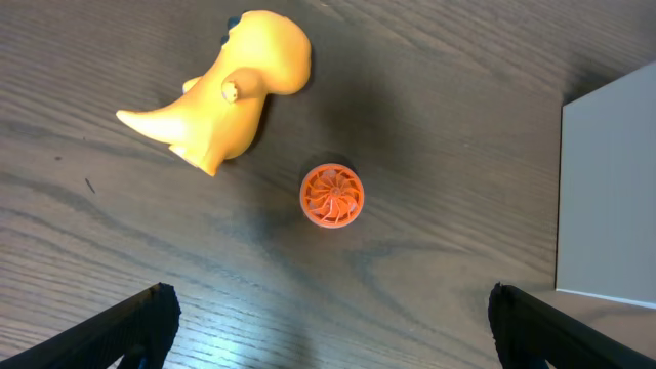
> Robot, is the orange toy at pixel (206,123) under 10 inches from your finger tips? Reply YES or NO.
YES
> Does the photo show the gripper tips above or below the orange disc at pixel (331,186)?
The gripper tips appear below the orange disc at pixel (331,186) in the photo.
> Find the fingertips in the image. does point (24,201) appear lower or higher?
In the image, point (24,201) appears higher than the fingertips.
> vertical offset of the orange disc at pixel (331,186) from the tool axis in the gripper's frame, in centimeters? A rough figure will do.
Shift 4 centimeters down.
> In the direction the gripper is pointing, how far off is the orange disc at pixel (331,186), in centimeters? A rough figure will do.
Something like 17 centimeters.
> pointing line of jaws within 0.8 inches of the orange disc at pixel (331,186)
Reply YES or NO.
NO
